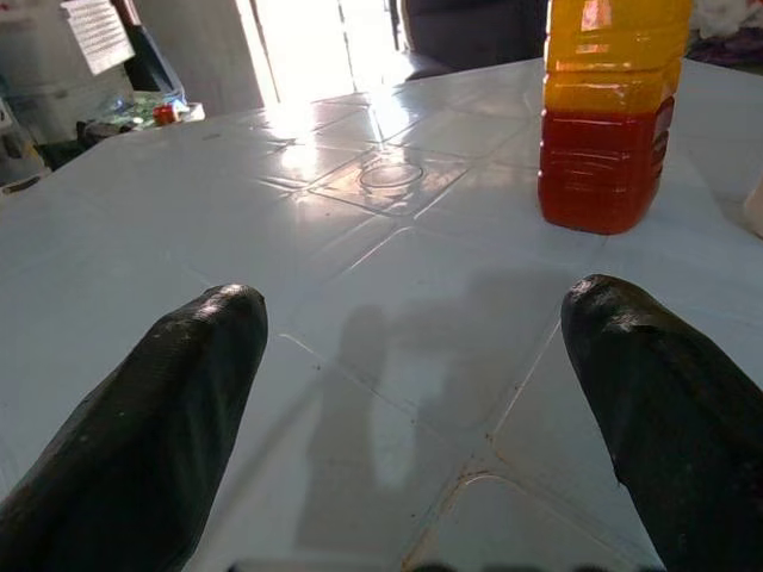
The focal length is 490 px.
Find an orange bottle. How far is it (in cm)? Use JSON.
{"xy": [613, 50], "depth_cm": 21.2}
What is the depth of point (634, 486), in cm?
7.5
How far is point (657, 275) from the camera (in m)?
0.222
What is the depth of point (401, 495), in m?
0.149
